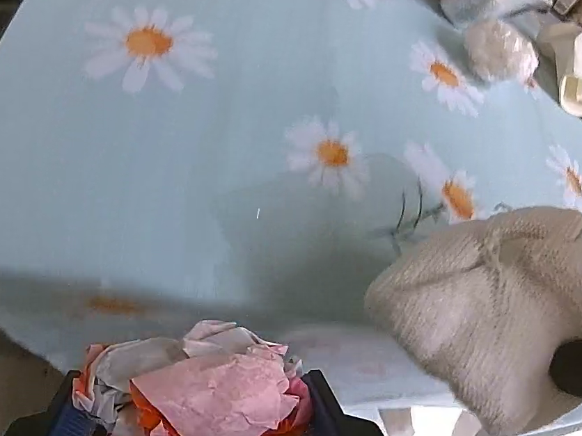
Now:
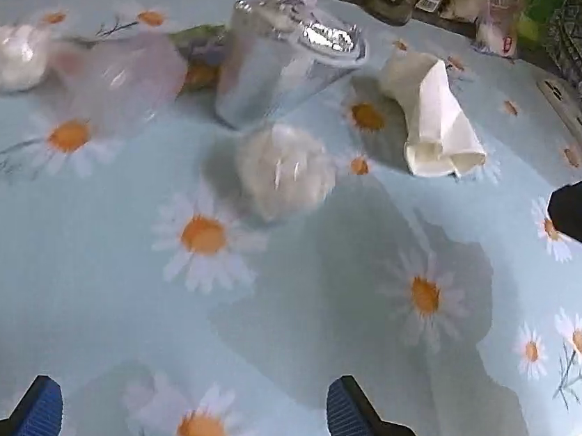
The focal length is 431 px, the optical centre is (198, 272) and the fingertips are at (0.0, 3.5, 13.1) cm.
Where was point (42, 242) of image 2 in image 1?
[330, 31]
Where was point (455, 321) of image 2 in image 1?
out of view
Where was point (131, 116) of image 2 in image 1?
out of view
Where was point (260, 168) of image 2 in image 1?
[488, 42]
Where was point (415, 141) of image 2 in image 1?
[569, 74]
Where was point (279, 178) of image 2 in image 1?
[504, 49]
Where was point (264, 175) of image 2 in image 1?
[491, 47]
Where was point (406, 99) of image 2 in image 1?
[560, 49]
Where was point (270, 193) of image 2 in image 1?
[494, 59]
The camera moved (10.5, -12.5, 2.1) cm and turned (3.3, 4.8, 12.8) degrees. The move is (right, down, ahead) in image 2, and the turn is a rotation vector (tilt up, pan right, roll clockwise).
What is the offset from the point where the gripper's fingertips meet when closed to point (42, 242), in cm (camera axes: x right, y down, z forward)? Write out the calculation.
In image 1: (330, 31)
Lens distortion: too large to triangulate
Depth by eye ≈ 20.6 cm
Right of the camera ≈ -7.8 cm
Down from the camera ≈ -1.5 cm
From the fingertips = (right, down, depth) - fingertips = (-7.8, -1.5, 20.6) - (0.0, 3.5, 13.1) = (-7.8, -5.0, 7.5) cm
Between the fingers? no
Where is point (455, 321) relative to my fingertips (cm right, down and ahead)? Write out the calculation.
In image 1: out of view, so can't triangulate
Depth by eye ≈ 22.6 cm
Right of the camera ≈ 15.6 cm
Down from the camera ≈ 3.0 cm
From the fingertips = (right, down, depth) - fingertips = (15.6, 3.0, 22.6) - (0.0, 3.5, 13.1) = (15.6, -0.5, 9.5) cm
Between the fingers? no
